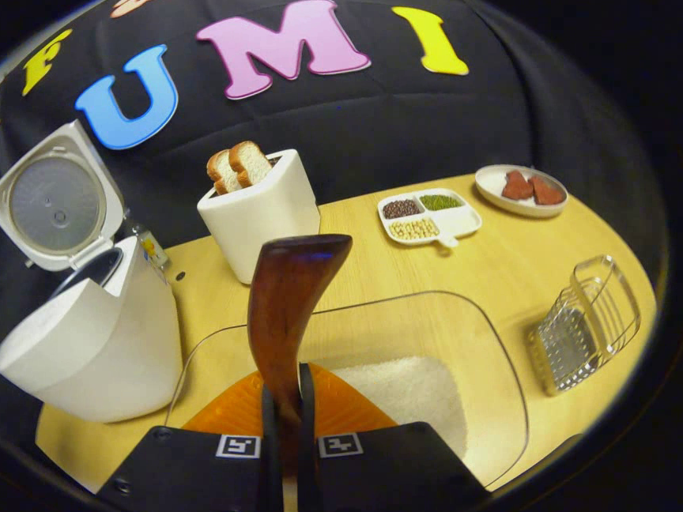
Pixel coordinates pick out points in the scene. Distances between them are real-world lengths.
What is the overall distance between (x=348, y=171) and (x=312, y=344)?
1.602 ft

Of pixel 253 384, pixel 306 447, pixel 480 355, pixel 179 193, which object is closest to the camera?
pixel 306 447

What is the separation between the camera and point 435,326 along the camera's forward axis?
248 millimetres

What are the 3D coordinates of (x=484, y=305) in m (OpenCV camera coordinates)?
(0.166, 0.060, 0.250)

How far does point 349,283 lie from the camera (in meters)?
0.340

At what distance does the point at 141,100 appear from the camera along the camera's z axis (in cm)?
36.7

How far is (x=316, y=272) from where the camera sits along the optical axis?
3.15 inches

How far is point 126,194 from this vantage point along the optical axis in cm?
48.7

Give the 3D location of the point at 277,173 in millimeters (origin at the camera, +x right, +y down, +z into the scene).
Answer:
(-79, -123, 309)

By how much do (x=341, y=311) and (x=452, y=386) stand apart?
0.542 ft

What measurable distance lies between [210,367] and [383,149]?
620 mm

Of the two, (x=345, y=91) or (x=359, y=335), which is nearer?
(x=359, y=335)

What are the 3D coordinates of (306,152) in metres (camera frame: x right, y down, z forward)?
(-0.073, -0.283, 0.561)

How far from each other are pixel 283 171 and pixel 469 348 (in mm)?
326

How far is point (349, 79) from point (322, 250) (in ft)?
1.973

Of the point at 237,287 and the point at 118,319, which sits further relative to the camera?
the point at 237,287

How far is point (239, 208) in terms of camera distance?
11.15 inches

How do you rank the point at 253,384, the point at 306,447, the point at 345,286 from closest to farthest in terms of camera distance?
the point at 306,447 < the point at 253,384 < the point at 345,286

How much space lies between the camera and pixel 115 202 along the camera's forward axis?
264 mm

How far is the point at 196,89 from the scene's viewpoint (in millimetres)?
407

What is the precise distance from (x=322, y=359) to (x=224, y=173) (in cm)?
29.1

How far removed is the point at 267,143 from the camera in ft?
1.749
